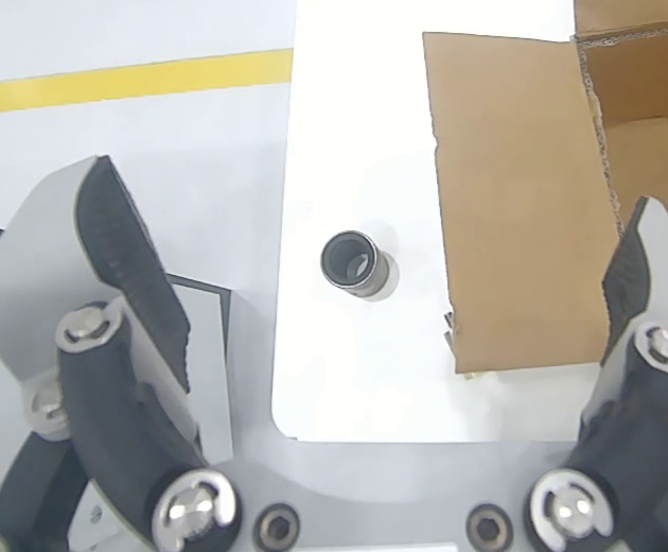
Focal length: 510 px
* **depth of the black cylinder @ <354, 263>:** 45 cm
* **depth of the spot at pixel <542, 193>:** 31 cm
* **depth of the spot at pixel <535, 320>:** 30 cm
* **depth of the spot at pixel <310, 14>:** 58 cm
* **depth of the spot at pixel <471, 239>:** 30 cm
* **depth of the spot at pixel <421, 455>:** 74 cm
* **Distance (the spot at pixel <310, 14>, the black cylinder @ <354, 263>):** 33 cm
